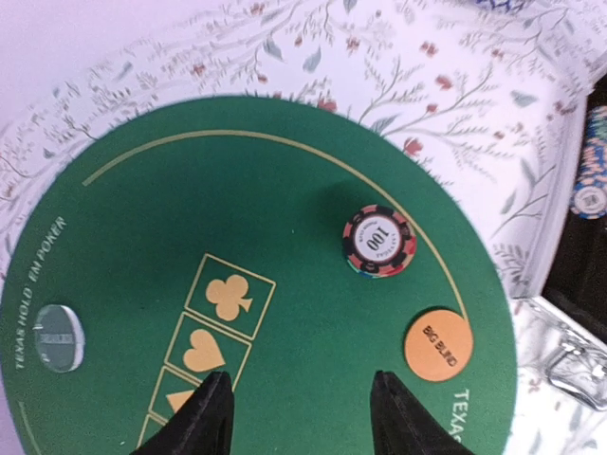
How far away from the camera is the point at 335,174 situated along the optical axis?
0.228 metres

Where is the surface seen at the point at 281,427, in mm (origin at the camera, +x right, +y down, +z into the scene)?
(-13, 140, 191)

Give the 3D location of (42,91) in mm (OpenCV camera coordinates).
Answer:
(-317, -162, 285)

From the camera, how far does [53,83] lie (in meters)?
0.285

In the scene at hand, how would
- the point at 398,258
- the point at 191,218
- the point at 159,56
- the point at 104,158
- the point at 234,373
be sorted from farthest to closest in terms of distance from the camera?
the point at 159,56
the point at 104,158
the point at 191,218
the point at 234,373
the point at 398,258

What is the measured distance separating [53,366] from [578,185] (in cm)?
45.8

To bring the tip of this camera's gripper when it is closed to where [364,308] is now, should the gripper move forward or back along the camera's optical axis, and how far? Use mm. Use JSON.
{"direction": "forward", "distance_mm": 111}

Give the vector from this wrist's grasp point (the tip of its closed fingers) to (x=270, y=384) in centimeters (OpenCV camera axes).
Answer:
(-2.1, 5.7, 10.5)

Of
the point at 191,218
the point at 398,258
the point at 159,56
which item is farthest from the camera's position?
the point at 159,56

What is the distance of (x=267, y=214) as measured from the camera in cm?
22.5

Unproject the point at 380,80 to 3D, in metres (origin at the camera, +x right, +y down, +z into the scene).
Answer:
(0.066, -0.119, 0.245)

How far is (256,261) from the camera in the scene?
21.9cm

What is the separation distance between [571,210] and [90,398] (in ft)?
1.401

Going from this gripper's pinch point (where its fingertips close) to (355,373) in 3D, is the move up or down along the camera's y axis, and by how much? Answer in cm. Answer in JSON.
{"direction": "down", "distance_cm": 4.7}

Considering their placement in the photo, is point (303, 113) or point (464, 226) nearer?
point (464, 226)

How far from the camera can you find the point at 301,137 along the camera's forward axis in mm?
237

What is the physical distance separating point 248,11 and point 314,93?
0.432 feet

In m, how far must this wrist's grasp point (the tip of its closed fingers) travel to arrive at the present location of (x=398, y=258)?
0.105

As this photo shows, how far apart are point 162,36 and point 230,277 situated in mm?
264

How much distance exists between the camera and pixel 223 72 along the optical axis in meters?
0.261

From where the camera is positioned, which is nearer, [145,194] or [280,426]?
[280,426]

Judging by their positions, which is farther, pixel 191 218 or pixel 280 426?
pixel 191 218

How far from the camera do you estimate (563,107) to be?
22.6 cm

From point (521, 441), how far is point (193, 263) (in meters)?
0.289

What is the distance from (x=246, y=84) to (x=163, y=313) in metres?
0.195

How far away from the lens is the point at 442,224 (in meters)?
0.213

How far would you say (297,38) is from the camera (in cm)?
26.3
